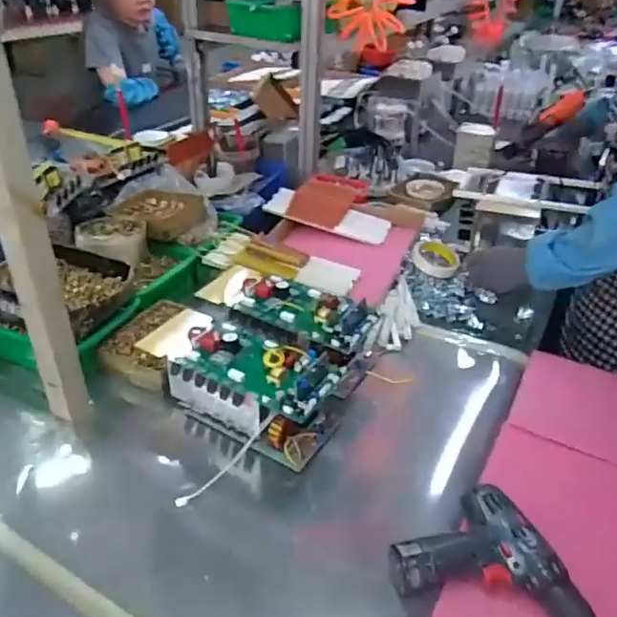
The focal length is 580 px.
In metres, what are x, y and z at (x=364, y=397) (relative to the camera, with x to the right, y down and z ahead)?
(0.092, 0.147, 0.954)

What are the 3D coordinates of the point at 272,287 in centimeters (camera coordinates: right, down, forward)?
(-6.0, -3.5, 97.8)

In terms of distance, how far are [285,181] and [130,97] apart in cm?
110.1

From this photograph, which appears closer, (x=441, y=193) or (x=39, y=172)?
(x=39, y=172)

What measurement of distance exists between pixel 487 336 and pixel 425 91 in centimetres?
119.5

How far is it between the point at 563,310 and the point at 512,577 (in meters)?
0.911

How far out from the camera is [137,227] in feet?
3.809

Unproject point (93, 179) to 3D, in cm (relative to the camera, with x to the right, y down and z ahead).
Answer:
(-47.4, -28.5, 127.5)

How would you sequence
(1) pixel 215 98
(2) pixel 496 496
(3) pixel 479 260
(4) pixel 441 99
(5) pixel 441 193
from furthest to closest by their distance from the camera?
(1) pixel 215 98 → (4) pixel 441 99 → (5) pixel 441 193 → (3) pixel 479 260 → (2) pixel 496 496

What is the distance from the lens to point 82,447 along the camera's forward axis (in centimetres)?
88.5

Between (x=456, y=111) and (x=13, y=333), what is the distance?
2.000 metres

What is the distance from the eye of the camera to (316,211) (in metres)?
1.390

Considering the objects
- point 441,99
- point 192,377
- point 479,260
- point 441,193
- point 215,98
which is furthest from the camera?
point 215,98

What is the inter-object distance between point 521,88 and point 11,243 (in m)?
2.239

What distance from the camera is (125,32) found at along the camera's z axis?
2377 mm

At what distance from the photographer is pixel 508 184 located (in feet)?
4.418

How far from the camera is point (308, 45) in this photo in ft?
4.592

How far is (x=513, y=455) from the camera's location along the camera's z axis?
913 millimetres

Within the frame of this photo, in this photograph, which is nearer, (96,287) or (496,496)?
(496,496)

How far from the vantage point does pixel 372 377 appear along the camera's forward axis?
0.972 meters

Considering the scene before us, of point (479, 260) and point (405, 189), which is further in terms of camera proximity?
point (405, 189)

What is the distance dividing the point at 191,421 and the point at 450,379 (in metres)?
0.537

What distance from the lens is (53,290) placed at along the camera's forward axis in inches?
29.52
